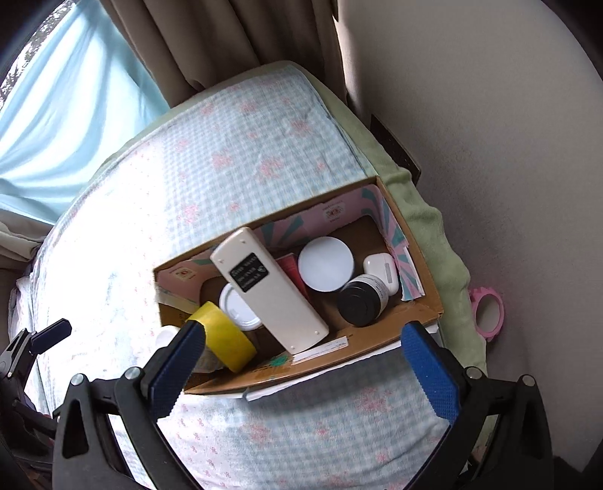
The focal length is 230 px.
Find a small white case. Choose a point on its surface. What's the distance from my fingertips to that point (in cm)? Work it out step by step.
Where the fingertips would meet: at (303, 321), depth ≈ 12.9 cm
Small white case: at (383, 270), depth ≈ 28.9 cm
Ahead = object depth − fingertip depth = 28.9 − 12.9 = 16.0 cm
Right of the fingertips ≈ 10.5 cm
Down from the fingertips ≈ -2.0 cm
Total distance = √(ahead² + right² + down²) = √(16.0² + 10.5² + (-2.0)²) = 19.2 cm
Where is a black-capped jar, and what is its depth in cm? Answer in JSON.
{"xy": [360, 302], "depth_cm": 25.6}
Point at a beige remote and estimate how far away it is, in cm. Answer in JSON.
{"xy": [270, 294], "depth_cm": 24.9}
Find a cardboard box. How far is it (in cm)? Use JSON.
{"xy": [381, 334], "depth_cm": 22.0}
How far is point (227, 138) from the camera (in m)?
0.421
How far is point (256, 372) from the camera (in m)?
0.243
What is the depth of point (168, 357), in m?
0.077
